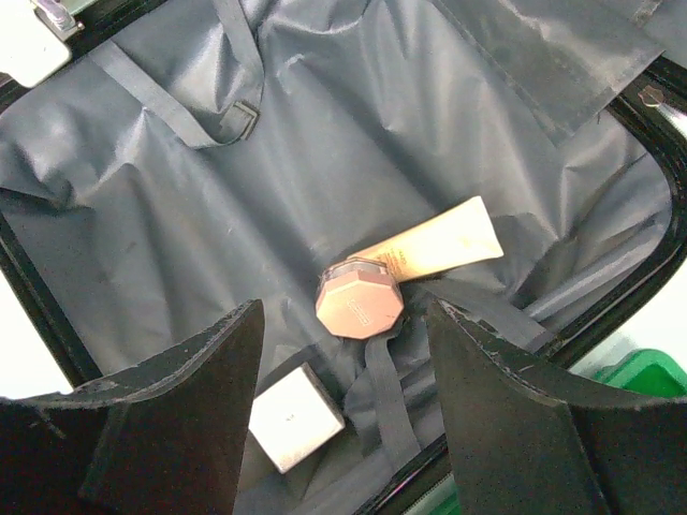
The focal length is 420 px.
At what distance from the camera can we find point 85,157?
0.381 m

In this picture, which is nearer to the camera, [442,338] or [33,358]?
[442,338]

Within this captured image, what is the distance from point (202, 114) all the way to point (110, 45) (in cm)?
9.3

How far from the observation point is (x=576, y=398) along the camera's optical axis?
0.063m

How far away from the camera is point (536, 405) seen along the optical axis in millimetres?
63

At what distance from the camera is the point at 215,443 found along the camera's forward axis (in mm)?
95

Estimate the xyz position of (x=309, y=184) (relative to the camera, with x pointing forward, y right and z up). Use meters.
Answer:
(0.402, -0.035, 0.069)

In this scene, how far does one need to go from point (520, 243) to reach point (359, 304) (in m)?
0.169

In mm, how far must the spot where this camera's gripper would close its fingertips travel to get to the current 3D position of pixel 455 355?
51

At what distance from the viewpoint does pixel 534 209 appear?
1.267 ft

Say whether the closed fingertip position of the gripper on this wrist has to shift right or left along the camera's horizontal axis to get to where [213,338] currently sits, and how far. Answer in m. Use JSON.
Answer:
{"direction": "left", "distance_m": 0.032}

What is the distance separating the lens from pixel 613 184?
32.8 cm

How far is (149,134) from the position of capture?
1.316 ft

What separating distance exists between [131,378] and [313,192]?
33.1 centimetres

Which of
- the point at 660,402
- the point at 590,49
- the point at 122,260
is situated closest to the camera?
the point at 660,402

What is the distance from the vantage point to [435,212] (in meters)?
0.389

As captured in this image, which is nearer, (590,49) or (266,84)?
(590,49)

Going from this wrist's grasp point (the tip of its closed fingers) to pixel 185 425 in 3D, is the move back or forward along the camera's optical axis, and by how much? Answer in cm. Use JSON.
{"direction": "back", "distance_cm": 7.1}

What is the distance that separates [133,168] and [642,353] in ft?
1.529

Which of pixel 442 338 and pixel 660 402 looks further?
pixel 442 338

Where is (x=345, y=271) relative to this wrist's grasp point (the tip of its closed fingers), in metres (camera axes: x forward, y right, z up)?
(0.178, 0.000, 0.005)

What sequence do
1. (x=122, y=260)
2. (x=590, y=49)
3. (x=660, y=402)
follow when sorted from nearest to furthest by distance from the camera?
(x=660, y=402) < (x=590, y=49) < (x=122, y=260)

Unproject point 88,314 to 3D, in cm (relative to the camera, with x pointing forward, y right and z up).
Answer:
(30.7, -19.0, -4.3)

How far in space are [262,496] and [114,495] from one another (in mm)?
272

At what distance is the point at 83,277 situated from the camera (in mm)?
329

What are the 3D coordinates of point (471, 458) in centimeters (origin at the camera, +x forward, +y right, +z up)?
(9.7, 2.9, -4.7)

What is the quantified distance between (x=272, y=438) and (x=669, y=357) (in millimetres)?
304
